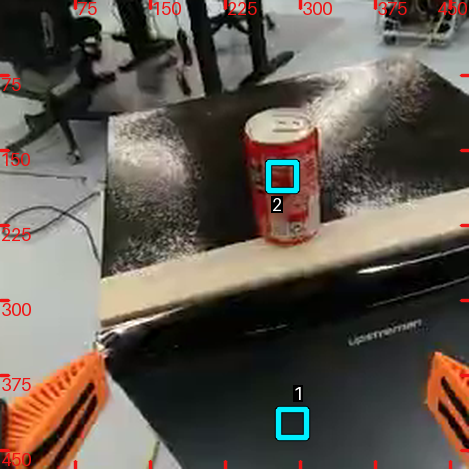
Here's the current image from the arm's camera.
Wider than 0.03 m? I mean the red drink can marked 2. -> yes
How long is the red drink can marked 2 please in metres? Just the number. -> 0.110
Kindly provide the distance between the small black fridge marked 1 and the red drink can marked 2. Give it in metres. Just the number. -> 0.280
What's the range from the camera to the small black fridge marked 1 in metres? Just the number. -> 0.457
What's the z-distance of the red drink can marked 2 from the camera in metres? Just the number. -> 0.310
